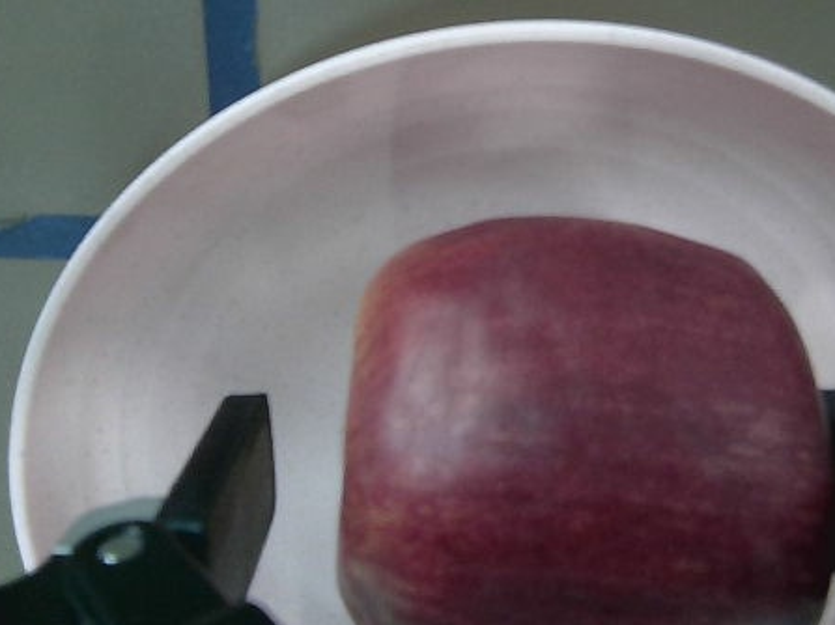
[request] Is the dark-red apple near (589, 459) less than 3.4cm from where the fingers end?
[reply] Nope
